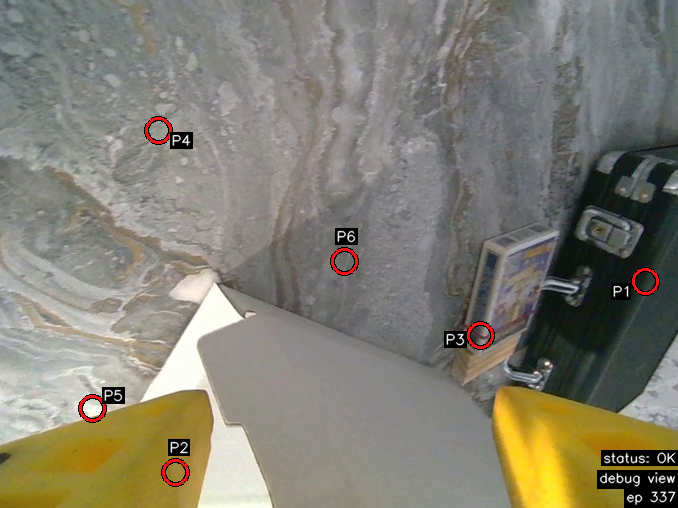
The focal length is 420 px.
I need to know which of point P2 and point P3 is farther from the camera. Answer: Point P3
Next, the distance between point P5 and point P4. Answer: 4.5 inches
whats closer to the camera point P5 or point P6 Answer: Point P5
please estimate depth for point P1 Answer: 11.5 inches
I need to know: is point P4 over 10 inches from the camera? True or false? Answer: False
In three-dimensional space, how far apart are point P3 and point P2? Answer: 10.0 inches
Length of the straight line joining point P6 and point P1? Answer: 9.1 inches
